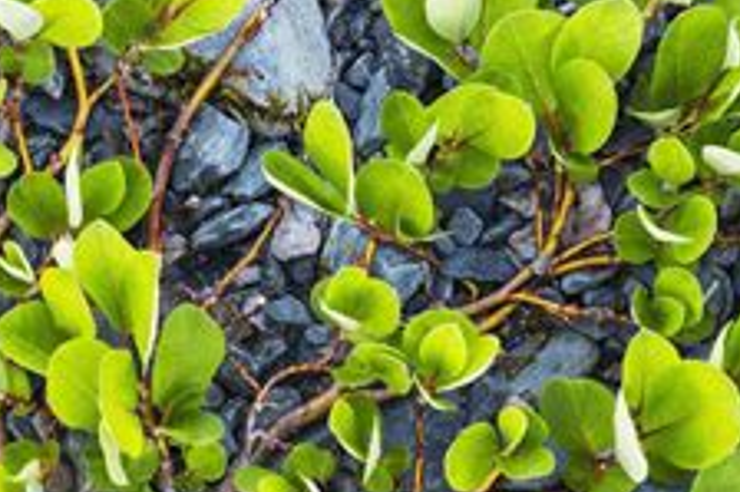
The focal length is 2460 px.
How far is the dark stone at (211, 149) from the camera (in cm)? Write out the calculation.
Endpoints: (221, 109), (180, 194)
True size ≈ 2.4 cm
Size in pixels = √((221 − 180)² + (194 − 109)²) = 94 px
Depth = focal length × true size / size in pixels = 2460 × 2.4 / 94 = 62.8 cm
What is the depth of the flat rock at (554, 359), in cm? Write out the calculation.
Endpoints: (509, 383), (599, 352)
True size ≈ 2.4 cm
Size in pixels = √((599 − 509)² + (383 − 352)²) = 95 px
Depth = focal length × true size / size in pixels = 2460 × 2.4 / 95 = 62.1 cm
